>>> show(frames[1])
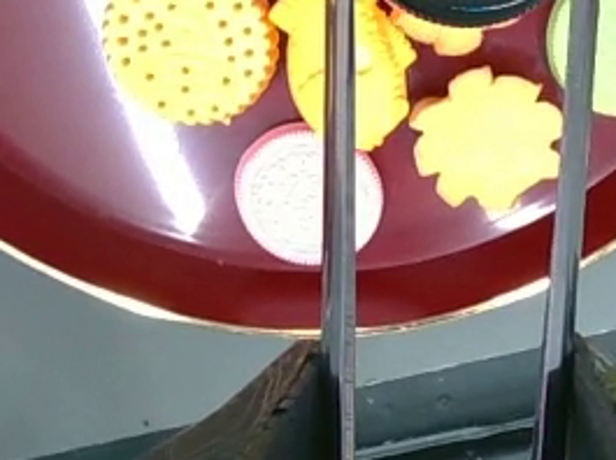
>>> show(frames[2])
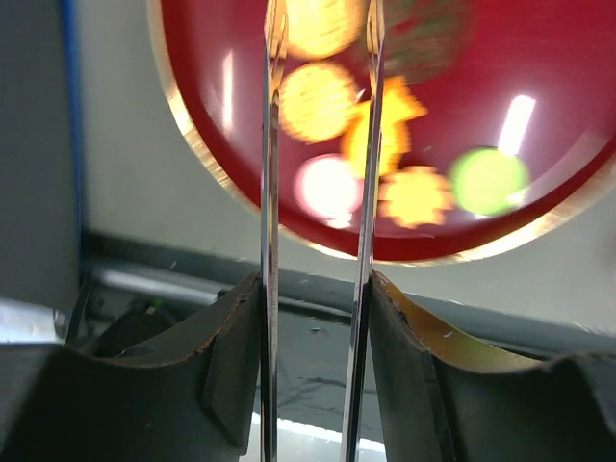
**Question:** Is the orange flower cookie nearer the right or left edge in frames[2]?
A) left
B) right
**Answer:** B

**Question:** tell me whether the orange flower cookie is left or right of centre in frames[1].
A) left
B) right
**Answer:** B

